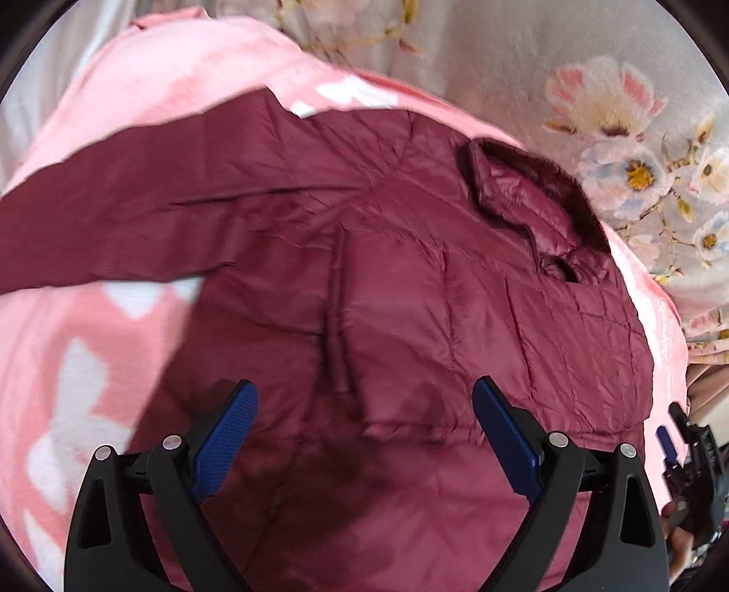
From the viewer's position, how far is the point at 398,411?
0.138 metres

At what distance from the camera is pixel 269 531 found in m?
0.091

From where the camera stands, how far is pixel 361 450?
4.83 inches

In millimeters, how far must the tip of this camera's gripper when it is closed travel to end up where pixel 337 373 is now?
17

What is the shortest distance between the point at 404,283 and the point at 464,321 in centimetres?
4.9

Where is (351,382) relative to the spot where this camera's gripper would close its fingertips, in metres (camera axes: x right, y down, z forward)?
(-0.007, 0.004, 0.010)

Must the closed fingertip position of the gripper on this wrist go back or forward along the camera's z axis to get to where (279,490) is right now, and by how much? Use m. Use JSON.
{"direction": "back", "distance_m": 0.028}

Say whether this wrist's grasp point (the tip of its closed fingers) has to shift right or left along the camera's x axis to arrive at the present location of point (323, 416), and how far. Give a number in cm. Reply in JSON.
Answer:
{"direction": "left", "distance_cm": 2.0}

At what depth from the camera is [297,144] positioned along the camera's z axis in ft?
0.632

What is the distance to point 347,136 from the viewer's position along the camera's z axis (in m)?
0.231

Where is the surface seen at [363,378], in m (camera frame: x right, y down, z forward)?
(-0.001, 0.038, 0.143)

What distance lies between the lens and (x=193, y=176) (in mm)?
159

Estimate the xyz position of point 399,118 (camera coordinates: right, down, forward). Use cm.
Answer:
(3.6, -20.2, 25.5)

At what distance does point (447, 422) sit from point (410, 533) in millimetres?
65

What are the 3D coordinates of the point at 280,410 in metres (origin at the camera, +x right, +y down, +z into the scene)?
(-0.040, 0.049, 0.122)

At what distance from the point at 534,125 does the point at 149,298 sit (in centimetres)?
52.6

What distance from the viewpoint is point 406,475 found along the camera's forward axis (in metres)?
0.121

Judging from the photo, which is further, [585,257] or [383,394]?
[585,257]

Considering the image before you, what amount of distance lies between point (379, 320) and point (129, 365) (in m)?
0.149

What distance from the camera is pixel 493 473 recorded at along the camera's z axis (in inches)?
5.30

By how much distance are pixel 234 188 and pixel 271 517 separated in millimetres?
192

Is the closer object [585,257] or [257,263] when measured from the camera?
[257,263]

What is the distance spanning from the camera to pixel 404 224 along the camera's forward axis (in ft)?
0.679

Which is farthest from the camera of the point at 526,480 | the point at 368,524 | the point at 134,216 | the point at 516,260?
the point at 516,260

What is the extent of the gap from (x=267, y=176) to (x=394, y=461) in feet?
0.632

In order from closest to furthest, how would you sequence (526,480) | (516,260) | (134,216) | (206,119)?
(526,480), (134,216), (206,119), (516,260)

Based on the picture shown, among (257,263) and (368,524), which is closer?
(368,524)
